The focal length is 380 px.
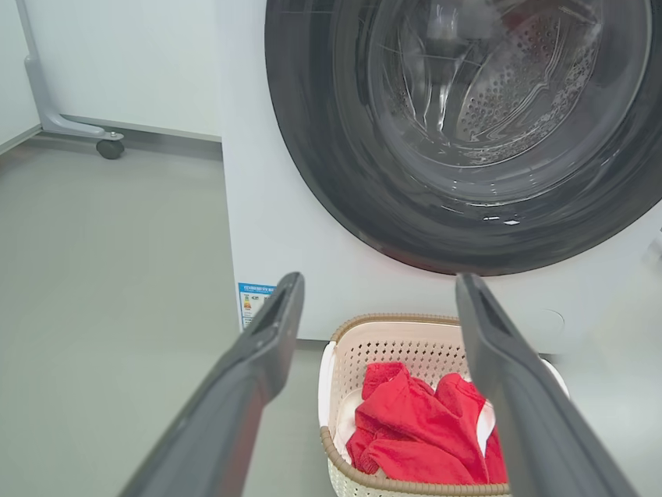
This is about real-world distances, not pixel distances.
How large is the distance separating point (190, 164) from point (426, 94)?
3.125 feet

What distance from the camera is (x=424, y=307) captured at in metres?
0.592

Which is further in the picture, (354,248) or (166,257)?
(166,257)

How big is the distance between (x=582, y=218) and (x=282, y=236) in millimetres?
394

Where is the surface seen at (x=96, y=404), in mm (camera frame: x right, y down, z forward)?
(-336, 224, 564)

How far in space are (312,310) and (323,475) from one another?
0.785 ft

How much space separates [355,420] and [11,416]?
1.554 ft

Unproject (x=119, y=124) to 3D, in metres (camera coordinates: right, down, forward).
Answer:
(-0.641, -0.379, 1.248)

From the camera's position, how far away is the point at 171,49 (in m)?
1.095

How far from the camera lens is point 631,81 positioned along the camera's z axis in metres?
0.381

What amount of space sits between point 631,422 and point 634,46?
0.595m

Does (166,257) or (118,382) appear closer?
(118,382)

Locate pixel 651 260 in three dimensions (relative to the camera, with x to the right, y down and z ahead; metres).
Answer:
(0.932, 0.032, 0.984)

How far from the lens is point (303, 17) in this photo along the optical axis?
362 mm

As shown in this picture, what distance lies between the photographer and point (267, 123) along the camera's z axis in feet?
1.456

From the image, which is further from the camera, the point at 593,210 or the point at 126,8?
the point at 126,8

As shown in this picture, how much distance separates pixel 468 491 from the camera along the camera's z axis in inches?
14.91

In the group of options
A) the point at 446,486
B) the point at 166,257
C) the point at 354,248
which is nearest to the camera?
the point at 446,486

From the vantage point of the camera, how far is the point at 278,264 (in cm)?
56.5

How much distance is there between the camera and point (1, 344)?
0.636m

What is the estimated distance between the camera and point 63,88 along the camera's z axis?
1195 millimetres

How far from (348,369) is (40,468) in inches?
16.06

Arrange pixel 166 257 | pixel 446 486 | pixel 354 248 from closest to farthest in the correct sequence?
pixel 446 486
pixel 354 248
pixel 166 257
